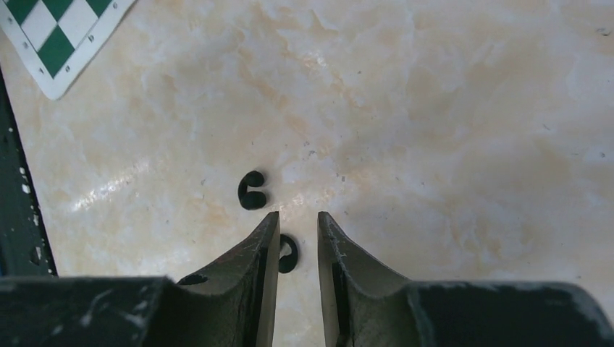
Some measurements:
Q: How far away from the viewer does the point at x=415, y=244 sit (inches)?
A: 8 in
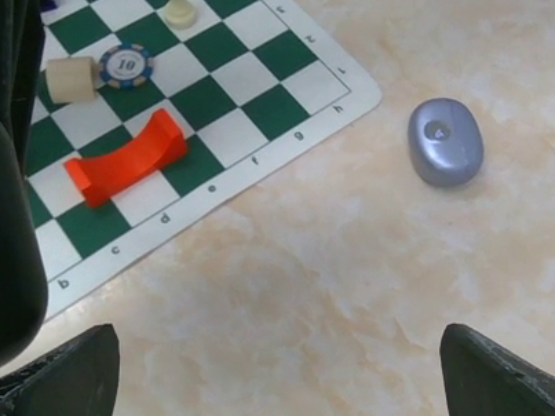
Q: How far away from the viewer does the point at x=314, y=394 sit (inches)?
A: 13 in
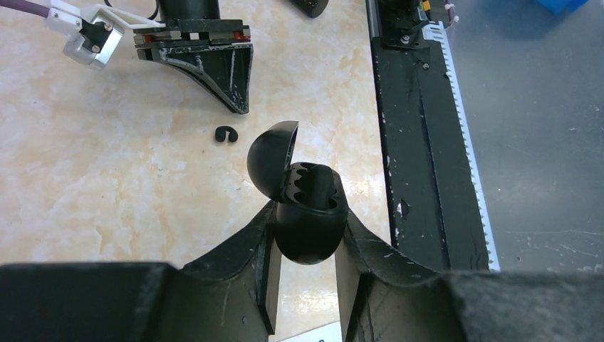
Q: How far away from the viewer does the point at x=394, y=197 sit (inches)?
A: 15 in
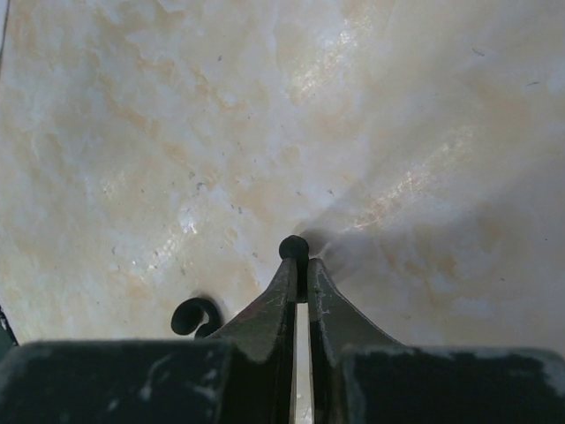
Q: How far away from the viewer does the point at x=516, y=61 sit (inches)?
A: 4 in
